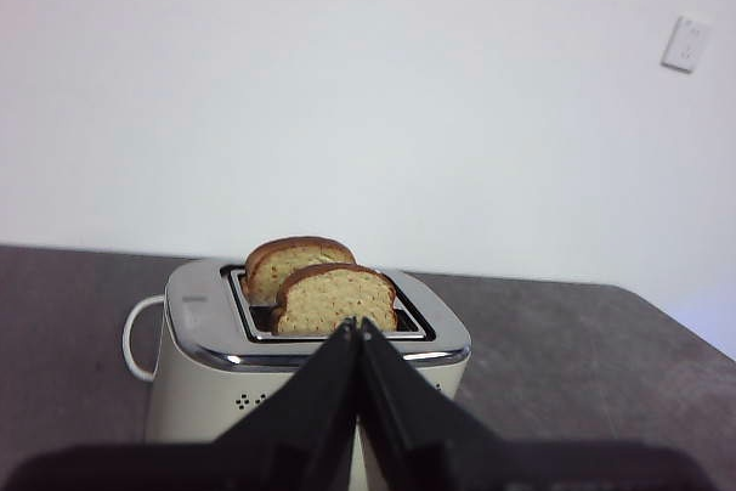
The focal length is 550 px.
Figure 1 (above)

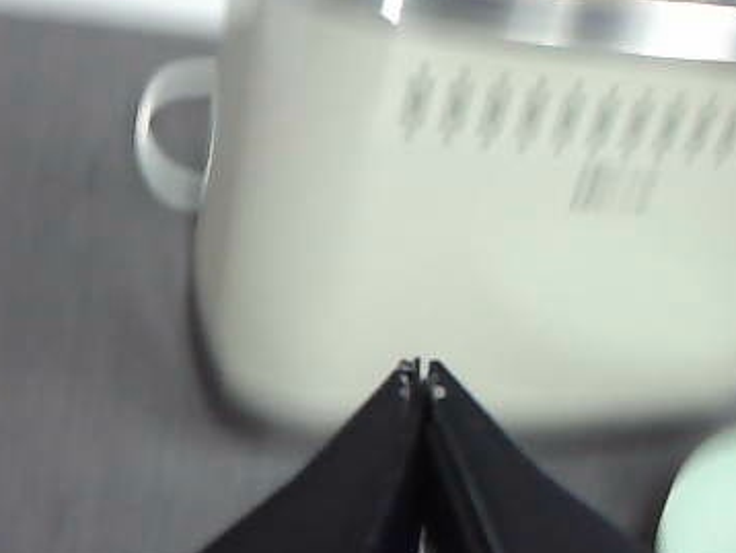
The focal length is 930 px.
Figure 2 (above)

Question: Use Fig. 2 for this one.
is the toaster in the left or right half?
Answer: right

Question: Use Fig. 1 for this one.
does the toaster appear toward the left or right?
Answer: left

